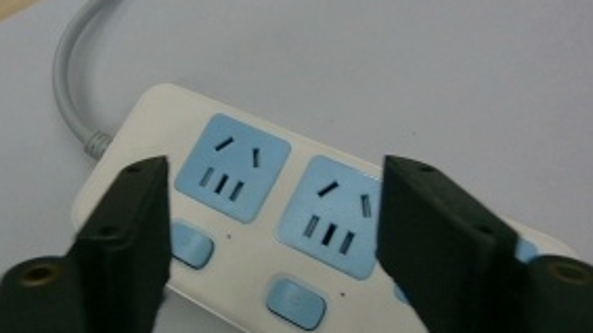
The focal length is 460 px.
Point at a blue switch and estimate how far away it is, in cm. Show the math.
Pixel: (294, 302)
Opposite edges: (271, 291), (322, 317)
Size in the image = sqrt((322 - 271)^2 + (317 - 291)^2) = 57 px
Physical size ≈ 1.8 cm
Depth = focal length * physical size / size in the image = 460 * 1.8 / 57 = 14.5 cm
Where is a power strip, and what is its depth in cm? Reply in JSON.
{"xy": [273, 195], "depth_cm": 15.9}
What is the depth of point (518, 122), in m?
0.185
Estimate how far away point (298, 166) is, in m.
0.162
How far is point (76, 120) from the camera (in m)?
0.201
